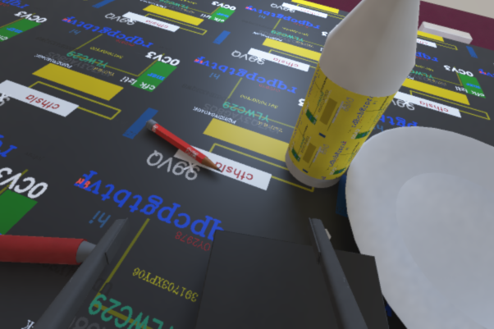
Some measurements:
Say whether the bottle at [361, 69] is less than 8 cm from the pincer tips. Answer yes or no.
No.
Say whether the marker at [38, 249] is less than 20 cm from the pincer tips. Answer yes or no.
Yes.
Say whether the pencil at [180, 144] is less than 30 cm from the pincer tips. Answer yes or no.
Yes.
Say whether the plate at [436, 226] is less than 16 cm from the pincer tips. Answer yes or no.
No.
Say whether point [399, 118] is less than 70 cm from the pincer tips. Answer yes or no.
Yes.
